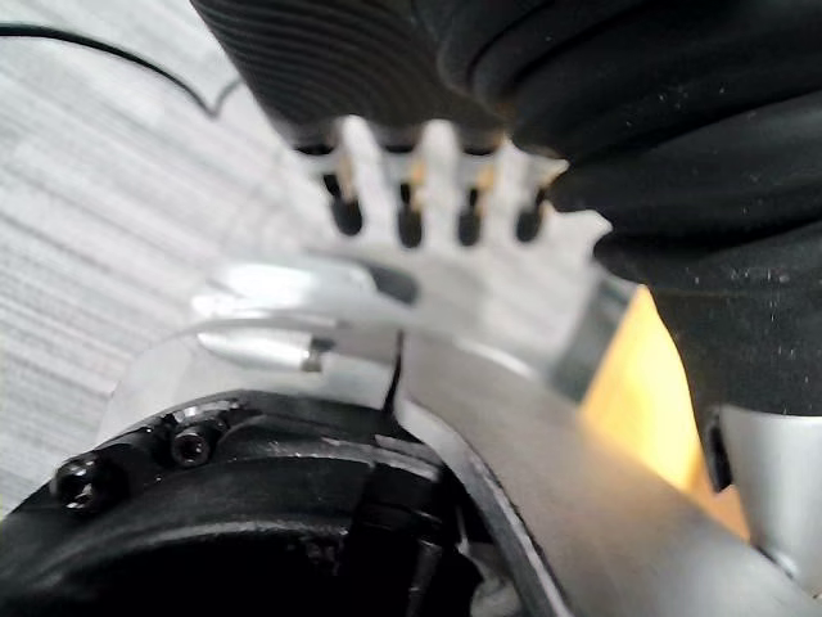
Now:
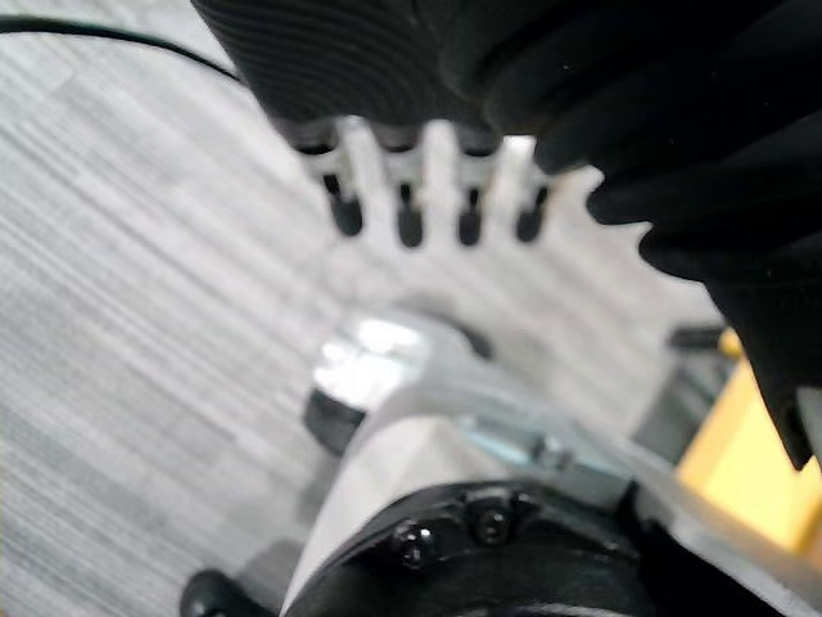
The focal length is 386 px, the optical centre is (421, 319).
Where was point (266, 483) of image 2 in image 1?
hidden
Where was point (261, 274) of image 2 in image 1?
[144, 234]
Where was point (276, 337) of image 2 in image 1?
[177, 302]
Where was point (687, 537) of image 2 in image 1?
[423, 418]
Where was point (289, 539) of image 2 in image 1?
hidden
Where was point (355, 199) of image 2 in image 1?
on the gripper
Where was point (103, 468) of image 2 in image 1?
[11, 467]
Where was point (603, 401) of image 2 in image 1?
[529, 323]
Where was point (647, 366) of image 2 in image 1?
[568, 284]
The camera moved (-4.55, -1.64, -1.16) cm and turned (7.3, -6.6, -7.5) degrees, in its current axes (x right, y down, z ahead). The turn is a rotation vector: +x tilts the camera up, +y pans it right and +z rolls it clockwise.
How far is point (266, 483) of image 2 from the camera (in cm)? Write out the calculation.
Same point in image 1: hidden, so can't triangulate
Depth by eye ≈ 50.8 cm
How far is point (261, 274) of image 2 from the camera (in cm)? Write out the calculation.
Same point in image 1: (144, 234)
Lens distortion: small
With the camera's turn undone = (144, 234) rotated by (-7.3, 6.6, 7.5) degrees = (221, 259)
Parallax in x = 221 − 261 = -40 px
Pixels from centre = 221 − 421 = -200 px
Depth = (focal length × move right − pixels from centre × move ahead) ÷ parallax = (386 × (-4.55) − (-200) × (-1.16)) ÷ (-40) = (-1756.3 − 232) ÷ (-40) = -1988.3 ÷ (-40) = 49.7 cm
